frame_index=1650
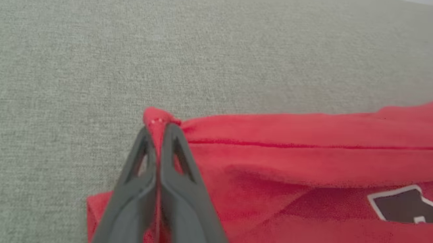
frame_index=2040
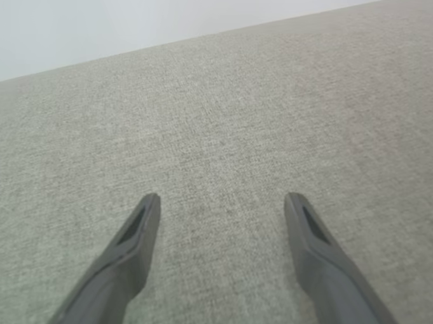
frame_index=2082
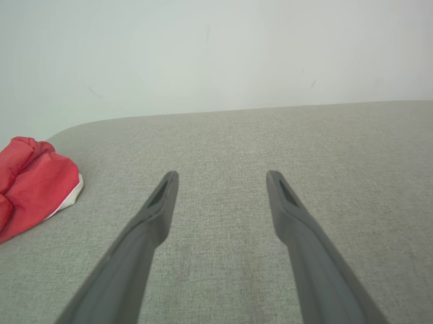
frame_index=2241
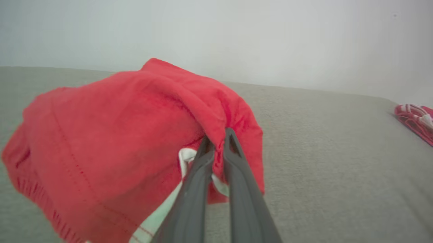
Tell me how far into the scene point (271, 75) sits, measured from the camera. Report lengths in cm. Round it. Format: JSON {"estimate_cm": 51}
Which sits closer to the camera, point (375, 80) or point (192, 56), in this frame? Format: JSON {"estimate": "point (192, 56)"}
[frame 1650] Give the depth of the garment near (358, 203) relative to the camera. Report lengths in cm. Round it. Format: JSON {"estimate_cm": 18}
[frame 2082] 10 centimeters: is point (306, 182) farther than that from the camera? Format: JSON {"estimate": true}
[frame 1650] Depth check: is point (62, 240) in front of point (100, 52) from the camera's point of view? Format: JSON {"estimate": true}
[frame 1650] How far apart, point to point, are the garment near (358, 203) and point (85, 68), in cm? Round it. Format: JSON {"estimate_cm": 17}
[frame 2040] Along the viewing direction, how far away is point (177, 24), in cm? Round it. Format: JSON {"estimate_cm": 47}
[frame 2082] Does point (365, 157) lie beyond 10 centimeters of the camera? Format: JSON {"estimate": true}
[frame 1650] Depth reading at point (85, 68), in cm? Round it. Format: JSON {"estimate_cm": 19}
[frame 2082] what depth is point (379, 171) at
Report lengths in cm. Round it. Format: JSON {"estimate_cm": 24}
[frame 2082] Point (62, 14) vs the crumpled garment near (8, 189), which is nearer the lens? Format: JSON {"estimate": "crumpled garment near (8, 189)"}
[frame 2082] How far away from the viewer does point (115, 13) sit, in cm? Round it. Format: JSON {"estimate_cm": 51}
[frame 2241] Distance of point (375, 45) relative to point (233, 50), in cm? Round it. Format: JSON {"estimate_cm": 47}
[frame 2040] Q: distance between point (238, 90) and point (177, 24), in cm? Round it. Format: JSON {"estimate_cm": 34}
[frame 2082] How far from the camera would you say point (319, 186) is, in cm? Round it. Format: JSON {"estimate_cm": 22}
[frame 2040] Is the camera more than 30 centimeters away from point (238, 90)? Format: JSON {"estimate": false}
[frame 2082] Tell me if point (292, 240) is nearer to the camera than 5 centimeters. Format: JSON {"estimate": false}
